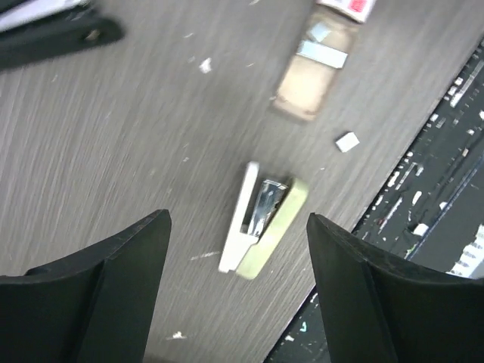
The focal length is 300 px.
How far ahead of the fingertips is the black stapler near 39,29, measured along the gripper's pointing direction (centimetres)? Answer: Around 13.5 cm.
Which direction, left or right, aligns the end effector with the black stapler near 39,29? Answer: Left.
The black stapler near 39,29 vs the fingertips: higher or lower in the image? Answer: Higher.
